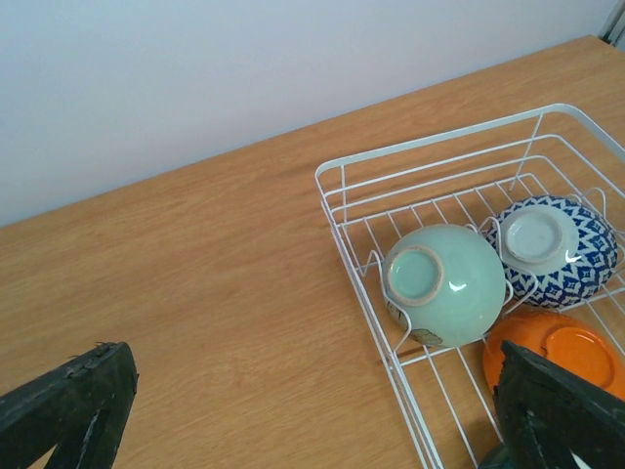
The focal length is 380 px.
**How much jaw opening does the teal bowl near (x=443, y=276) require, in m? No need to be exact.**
0.11 m.

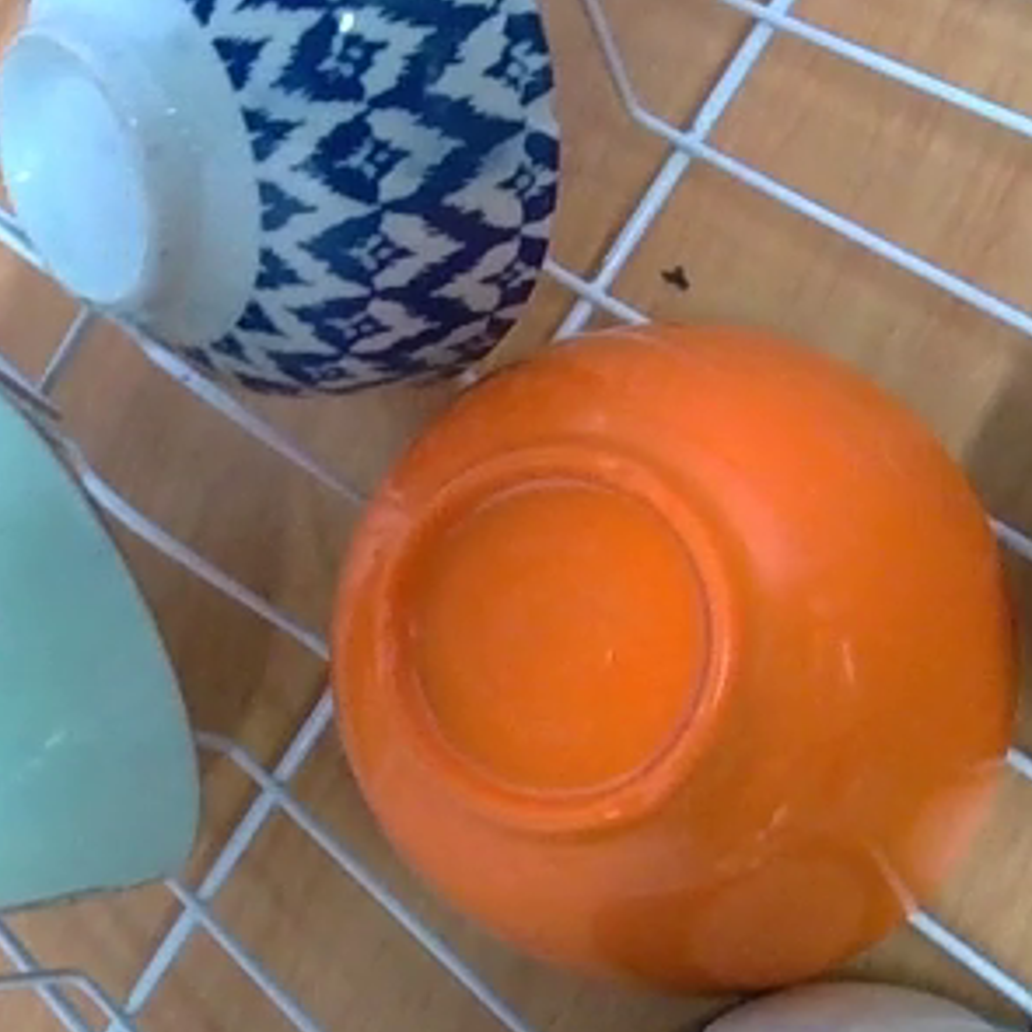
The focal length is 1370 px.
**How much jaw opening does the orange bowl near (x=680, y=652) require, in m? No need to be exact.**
0.10 m.

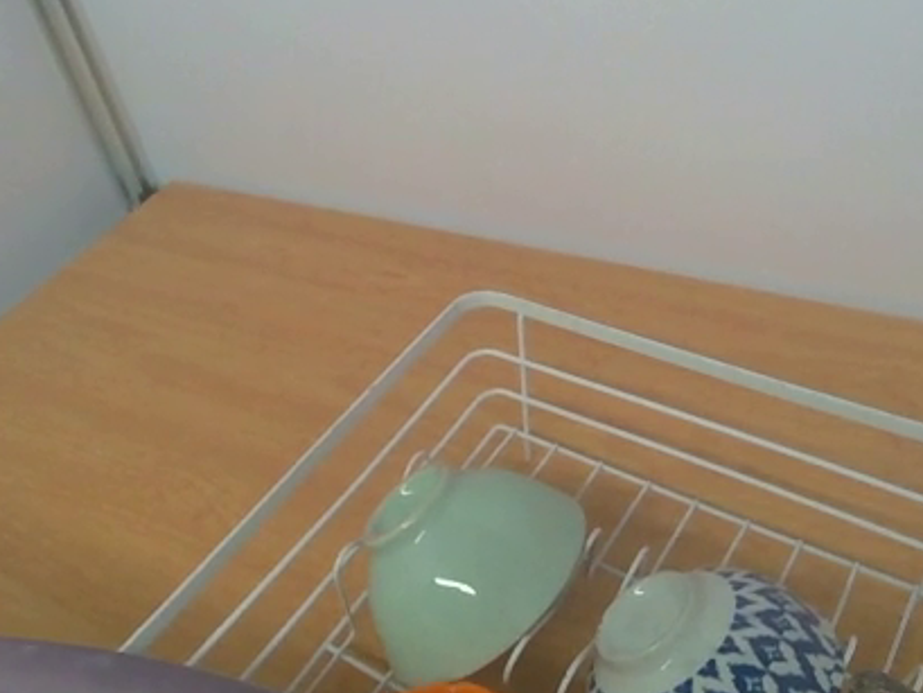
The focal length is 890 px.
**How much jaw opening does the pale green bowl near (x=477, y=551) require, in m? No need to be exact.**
0.10 m.

